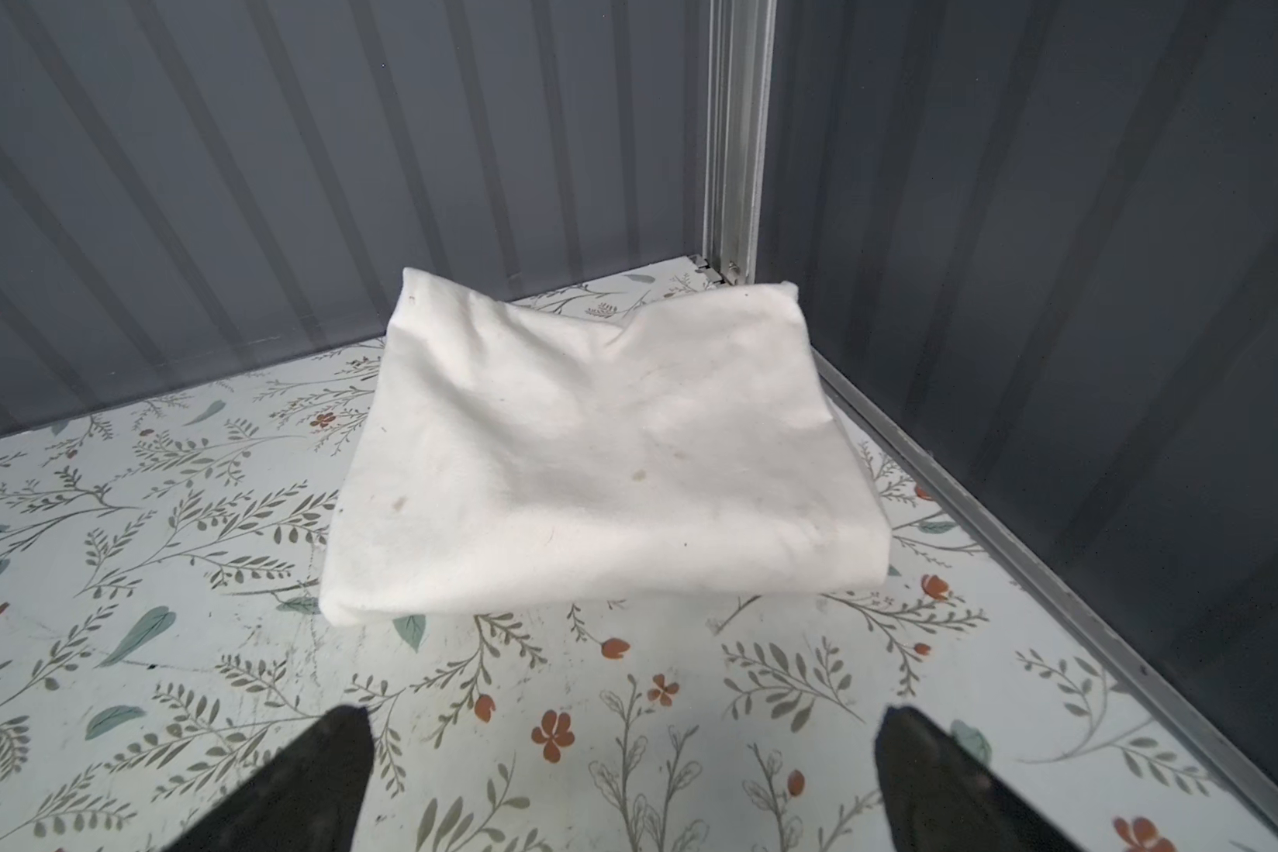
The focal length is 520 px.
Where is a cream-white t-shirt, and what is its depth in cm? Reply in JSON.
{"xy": [601, 458], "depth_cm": 26.4}
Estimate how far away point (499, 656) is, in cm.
22.8
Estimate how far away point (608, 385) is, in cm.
32.7
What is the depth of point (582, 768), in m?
0.194
